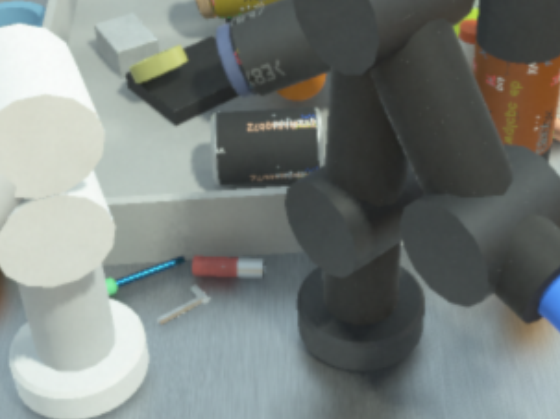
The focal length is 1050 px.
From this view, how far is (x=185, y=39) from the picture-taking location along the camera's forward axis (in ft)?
4.226

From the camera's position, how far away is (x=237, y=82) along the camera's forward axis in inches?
42.37

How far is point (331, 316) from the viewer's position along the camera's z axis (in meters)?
0.896

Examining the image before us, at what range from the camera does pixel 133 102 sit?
1.193m

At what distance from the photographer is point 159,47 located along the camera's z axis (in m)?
1.278

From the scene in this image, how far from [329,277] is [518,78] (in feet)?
0.895

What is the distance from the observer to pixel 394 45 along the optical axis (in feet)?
2.180

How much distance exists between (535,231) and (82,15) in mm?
805

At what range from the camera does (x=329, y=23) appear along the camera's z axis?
681 mm

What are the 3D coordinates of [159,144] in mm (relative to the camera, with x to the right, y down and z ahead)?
(-128, -70, 1133)

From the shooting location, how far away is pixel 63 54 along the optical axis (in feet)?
2.417

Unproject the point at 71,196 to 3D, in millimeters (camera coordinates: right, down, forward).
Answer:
(-143, -10, 733)
